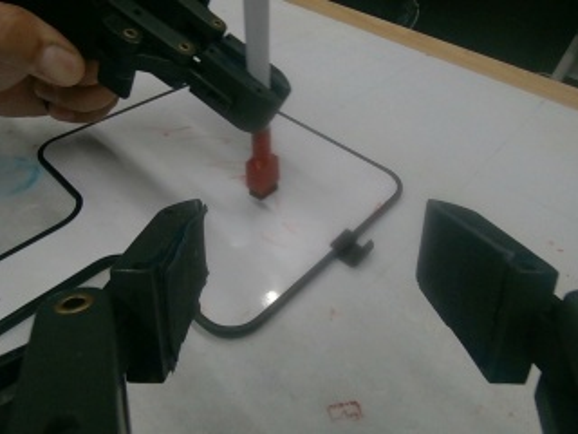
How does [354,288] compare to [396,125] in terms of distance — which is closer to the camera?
[354,288]

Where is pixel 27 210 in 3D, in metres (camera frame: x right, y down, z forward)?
(-0.154, -0.004, 0.227)

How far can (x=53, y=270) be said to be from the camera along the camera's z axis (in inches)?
7.69

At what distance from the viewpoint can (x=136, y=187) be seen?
0.241 metres

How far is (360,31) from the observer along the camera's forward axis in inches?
17.68

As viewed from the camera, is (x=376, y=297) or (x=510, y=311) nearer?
(x=510, y=311)

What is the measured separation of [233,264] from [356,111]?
186 mm

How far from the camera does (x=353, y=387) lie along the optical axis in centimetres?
16.9

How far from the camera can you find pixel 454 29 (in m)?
1.642

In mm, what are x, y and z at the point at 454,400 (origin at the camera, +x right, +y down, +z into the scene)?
(70, 78, 168)

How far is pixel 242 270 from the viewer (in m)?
0.204

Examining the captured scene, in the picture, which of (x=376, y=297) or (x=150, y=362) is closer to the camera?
(x=150, y=362)

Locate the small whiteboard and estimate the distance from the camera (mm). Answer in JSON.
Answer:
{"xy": [172, 152], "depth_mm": 267}

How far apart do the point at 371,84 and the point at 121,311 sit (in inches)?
13.38

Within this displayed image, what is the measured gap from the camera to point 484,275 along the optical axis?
0.252 ft

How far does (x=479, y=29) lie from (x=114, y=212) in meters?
1.760

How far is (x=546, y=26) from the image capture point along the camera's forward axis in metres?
1.397

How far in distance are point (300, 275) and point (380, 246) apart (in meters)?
0.053
